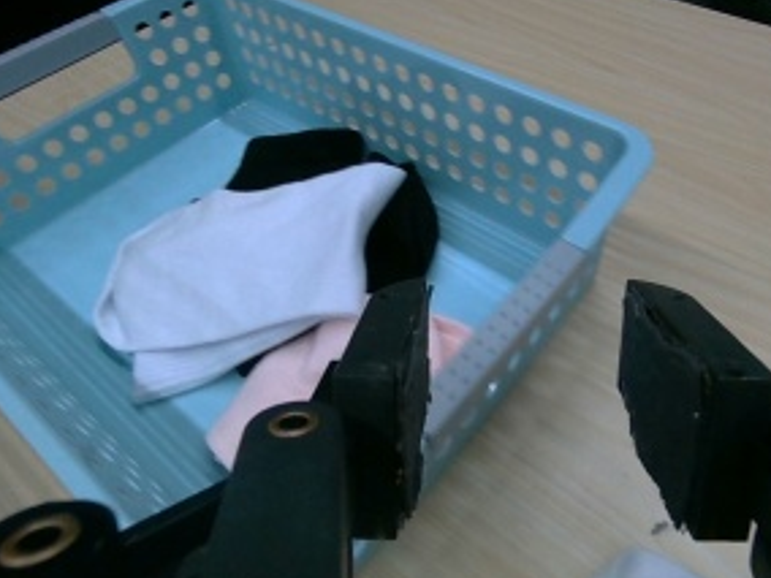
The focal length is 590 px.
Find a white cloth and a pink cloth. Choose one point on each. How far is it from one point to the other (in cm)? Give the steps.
White cloth: pixel (240, 270), depth ~ 25.4 cm
Pink cloth: pixel (286, 378), depth ~ 24.1 cm
Difference in the image plane ~ 5.1 cm
Depth difference = 25.4 - 24.1 = 1.3 cm
Total distance = sqrt(difference in the image plane**2 + depth difference**2) = sqrt(5.1**2 + 1.3**2) = 5.3 cm
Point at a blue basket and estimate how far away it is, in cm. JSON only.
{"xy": [253, 66], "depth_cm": 36.7}
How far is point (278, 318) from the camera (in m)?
0.24
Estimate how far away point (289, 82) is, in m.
0.35
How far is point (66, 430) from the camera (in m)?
0.18
